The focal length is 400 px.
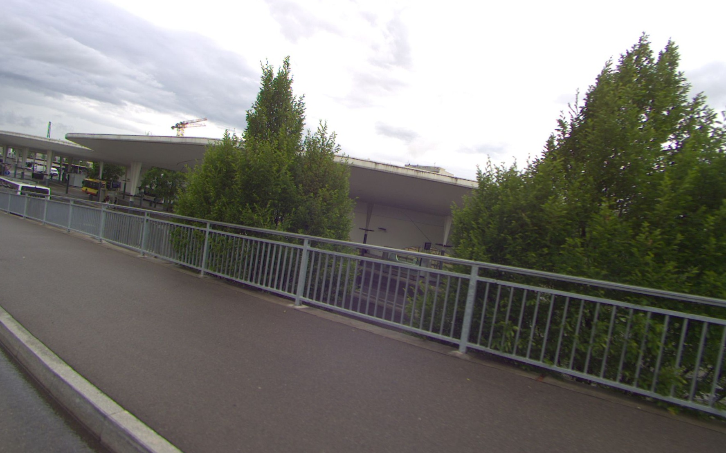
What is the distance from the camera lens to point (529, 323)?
14.2 ft

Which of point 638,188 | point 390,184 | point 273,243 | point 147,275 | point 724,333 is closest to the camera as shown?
point 724,333

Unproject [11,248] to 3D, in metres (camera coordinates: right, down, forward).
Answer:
(-7.35, 0.45, 8.53)

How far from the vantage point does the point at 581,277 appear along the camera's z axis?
12.8ft

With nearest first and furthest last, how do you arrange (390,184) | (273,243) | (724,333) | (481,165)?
1. (724,333)
2. (481,165)
3. (273,243)
4. (390,184)

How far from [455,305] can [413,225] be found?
47.6 meters

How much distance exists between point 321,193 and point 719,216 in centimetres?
513

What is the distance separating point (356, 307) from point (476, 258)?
844 inches

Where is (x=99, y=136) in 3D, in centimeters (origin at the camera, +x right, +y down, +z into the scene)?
(-1595, -523, 2480)

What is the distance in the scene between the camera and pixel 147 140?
20.6 m

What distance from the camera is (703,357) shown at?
129 inches

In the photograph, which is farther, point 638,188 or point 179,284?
point 179,284

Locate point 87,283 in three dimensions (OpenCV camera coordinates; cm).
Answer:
(-411, 82, 606)

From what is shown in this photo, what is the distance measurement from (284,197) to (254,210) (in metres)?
0.57

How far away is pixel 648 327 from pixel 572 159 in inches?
101

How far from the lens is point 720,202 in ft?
12.3

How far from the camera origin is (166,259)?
26.7ft

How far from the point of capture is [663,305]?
349cm

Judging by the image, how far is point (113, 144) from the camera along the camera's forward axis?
24.7 m

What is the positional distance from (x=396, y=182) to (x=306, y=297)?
10.4 meters

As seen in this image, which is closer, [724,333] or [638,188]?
[724,333]

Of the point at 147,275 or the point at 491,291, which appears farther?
the point at 147,275

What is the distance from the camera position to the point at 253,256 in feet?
21.4
